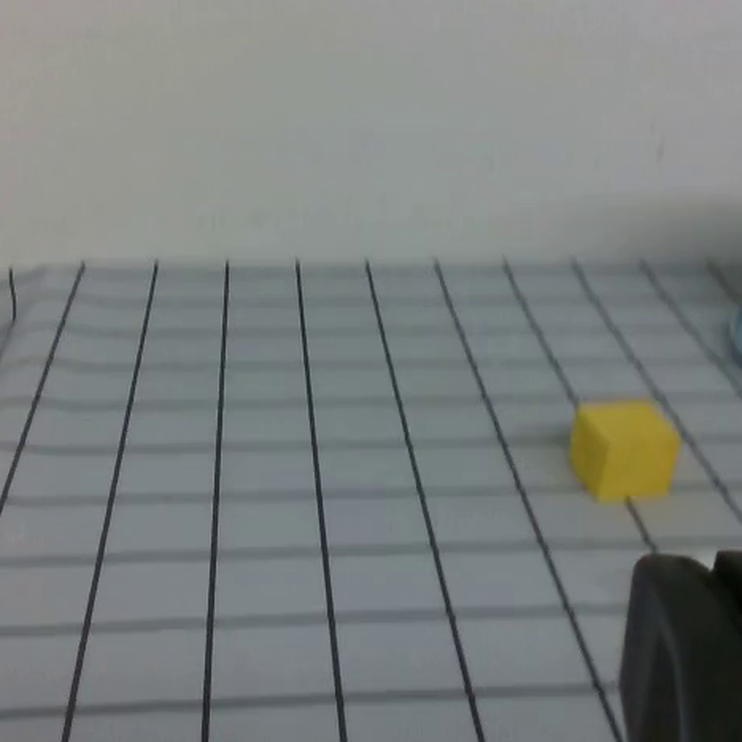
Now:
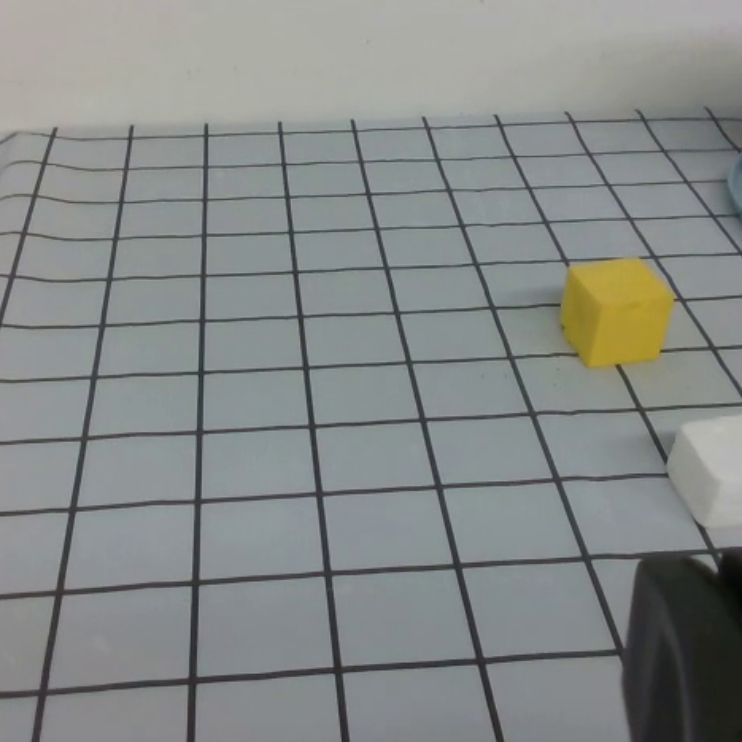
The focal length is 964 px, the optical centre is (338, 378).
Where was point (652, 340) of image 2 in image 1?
[659, 476]
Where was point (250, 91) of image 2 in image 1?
[271, 233]
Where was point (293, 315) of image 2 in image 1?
[307, 444]
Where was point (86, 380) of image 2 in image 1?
[103, 502]
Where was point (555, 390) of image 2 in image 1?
[564, 521]
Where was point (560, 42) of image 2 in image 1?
[564, 196]
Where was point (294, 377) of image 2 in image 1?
[308, 503]
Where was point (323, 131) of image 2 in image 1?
[339, 270]
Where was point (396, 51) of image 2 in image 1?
[409, 201]
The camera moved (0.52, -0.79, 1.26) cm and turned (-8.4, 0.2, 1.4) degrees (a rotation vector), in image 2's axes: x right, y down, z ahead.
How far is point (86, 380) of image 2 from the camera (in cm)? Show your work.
Same point in image 1: (103, 502)
Lens distortion: small
Without the rotation = (103, 502) rotated by (8.4, -0.2, -1.4) degrees = (103, 366)
Shift in x = 103 - 86 = 17 px
Pixels from centre = 103 - 338 = -235 px
Depth = (focal length × move right - pixels from centre × move ahead) / shift = (964 × 0.52 - (-235) × 1.26) / 17 = (501.28 - (-296.1)) / 17 = 797.38 / 17 = 46.9 cm
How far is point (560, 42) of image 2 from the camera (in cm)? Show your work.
Same point in image 1: (564, 196)
Lens distortion: small
Without the rotation = (564, 196) rotated by (8.4, -0.2, -1.4) degrees = (563, 39)
Shift in x = 563 - 560 = 3 px, too small to triangulate
Estimated depth ≈ 68.5 cm
